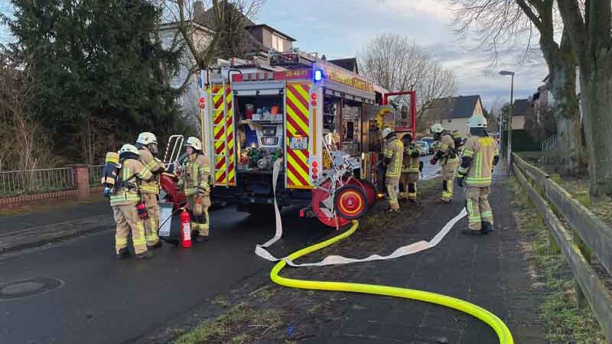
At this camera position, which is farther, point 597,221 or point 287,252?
point 287,252

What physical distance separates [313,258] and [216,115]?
3072 millimetres

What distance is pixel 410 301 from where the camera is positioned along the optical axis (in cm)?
402

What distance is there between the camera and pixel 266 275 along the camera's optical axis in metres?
5.11

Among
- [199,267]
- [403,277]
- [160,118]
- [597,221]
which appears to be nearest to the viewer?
[597,221]

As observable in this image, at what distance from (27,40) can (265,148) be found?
7.88 metres

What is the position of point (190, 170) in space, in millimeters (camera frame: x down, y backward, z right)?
(-29, -6773, -1761)

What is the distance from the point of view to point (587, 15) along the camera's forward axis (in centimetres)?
1020

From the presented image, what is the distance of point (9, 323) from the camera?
12.9 ft

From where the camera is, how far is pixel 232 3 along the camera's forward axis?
1642 centimetres

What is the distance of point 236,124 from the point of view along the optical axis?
731 cm

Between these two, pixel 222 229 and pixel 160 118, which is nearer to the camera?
pixel 222 229

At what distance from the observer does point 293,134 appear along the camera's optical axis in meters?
6.84

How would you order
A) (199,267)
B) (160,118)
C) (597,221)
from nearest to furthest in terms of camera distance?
(597,221) → (199,267) → (160,118)

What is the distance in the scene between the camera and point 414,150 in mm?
9672

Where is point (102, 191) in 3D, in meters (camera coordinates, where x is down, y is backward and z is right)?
(0.54, -12.34, -5.68)

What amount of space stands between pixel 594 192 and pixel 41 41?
1387 centimetres

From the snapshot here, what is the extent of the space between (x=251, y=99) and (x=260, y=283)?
145 inches

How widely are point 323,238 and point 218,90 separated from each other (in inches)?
116

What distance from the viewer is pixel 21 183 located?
10.4 m

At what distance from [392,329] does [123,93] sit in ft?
36.0

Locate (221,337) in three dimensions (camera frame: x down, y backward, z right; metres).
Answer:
(1.29, -3.46, -0.66)

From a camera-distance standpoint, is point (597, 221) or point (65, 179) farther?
point (65, 179)
